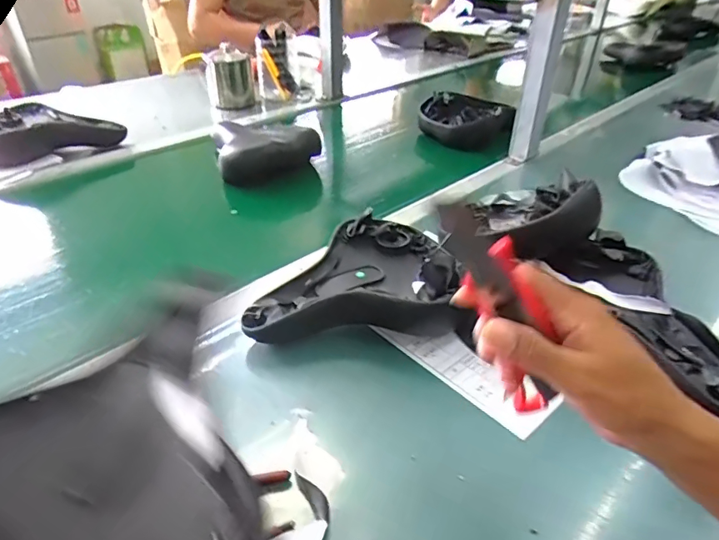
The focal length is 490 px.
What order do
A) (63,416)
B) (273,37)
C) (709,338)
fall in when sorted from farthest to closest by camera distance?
(273,37) → (709,338) → (63,416)

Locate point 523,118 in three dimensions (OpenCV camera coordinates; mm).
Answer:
(295, -272, 899)

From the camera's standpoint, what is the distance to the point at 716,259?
0.79 m

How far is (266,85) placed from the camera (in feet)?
4.20

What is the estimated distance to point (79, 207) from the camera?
3.211ft

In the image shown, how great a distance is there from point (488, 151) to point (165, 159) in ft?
2.16

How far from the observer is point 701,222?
77.1 centimetres

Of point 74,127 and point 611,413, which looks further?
point 74,127

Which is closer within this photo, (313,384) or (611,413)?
(611,413)

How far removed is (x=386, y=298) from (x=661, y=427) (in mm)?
265

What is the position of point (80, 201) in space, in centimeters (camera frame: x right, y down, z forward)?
(-55.5, -13.6, 97.0)

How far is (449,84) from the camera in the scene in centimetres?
152.8

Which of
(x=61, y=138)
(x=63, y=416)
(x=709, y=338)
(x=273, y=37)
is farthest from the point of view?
(x=273, y=37)

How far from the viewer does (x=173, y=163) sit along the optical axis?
101.4cm

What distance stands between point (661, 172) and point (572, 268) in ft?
1.47

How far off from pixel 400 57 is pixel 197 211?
1.19 m

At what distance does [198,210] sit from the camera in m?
1.08

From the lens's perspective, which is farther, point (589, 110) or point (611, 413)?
point (589, 110)

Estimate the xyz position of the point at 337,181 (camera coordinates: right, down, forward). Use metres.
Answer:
(-0.064, -0.248, 1.382)

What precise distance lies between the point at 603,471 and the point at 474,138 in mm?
728

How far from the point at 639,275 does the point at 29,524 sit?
1.885ft

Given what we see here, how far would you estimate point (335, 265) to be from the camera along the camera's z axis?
21.85 inches

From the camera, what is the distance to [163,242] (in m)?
1.10
